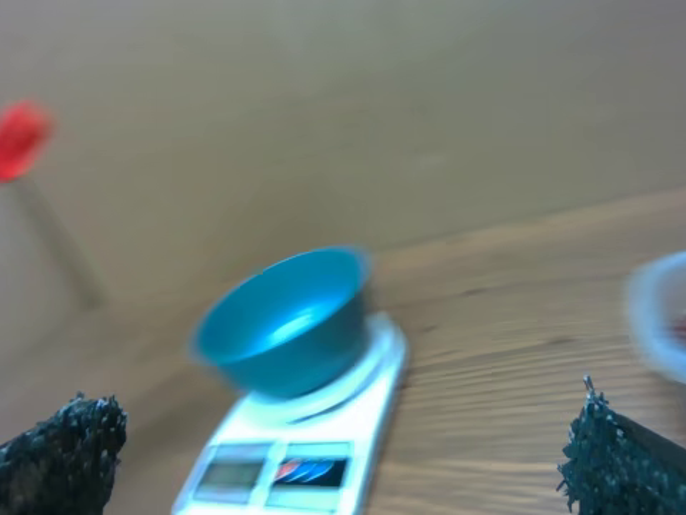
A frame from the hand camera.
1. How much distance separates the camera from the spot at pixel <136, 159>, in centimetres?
79.2 centimetres from the camera.
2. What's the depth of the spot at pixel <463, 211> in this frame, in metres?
About 0.621 metres from the camera.
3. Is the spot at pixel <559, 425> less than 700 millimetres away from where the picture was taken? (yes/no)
yes
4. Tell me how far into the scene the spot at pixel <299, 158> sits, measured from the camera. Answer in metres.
It's about 0.674 metres away.
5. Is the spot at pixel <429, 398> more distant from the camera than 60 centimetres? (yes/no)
no
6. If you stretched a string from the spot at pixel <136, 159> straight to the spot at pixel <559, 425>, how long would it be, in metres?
Close to 0.748 metres.
